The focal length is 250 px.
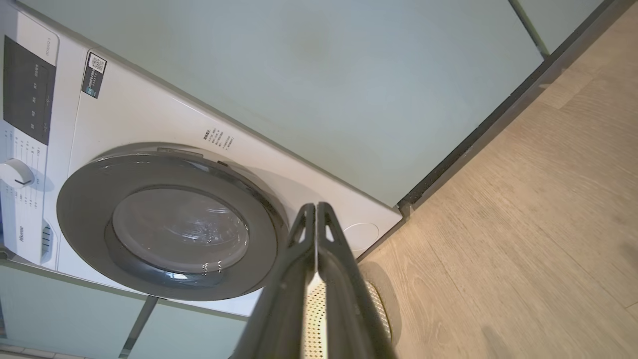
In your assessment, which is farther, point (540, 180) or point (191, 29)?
point (540, 180)

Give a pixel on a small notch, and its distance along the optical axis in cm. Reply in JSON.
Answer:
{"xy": [179, 150], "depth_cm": 43.6}

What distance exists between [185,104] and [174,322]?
2.474 feet

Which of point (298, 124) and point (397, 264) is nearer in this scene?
point (298, 124)

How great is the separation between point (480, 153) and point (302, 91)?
450mm

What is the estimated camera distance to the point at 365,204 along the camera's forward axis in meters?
0.586

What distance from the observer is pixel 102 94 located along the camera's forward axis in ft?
1.213

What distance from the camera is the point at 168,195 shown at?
0.509 metres

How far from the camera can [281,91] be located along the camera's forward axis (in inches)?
16.10

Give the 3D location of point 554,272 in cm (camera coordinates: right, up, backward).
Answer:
(37.7, -14.7, -36.5)

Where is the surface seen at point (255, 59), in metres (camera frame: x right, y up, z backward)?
(-0.095, 0.187, -0.376)

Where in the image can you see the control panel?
[27,89]

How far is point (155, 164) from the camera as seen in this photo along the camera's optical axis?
0.418 m

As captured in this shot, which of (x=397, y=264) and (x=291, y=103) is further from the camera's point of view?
(x=397, y=264)

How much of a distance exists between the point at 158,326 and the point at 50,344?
17.45 inches

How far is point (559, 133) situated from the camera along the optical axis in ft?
1.463

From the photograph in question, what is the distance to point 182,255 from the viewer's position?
0.644 meters

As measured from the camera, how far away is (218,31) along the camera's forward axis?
13.69 inches

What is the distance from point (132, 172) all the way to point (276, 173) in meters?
0.256
